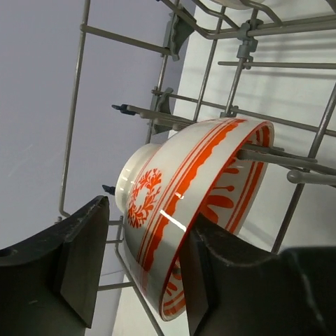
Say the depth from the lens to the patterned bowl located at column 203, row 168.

About 109 mm.

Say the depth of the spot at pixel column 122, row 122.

About 407 mm.

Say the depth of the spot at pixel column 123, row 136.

About 416 mm.

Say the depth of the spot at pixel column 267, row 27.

About 218 mm.

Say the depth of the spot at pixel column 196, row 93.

About 352 mm.

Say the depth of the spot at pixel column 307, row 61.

About 223 mm.

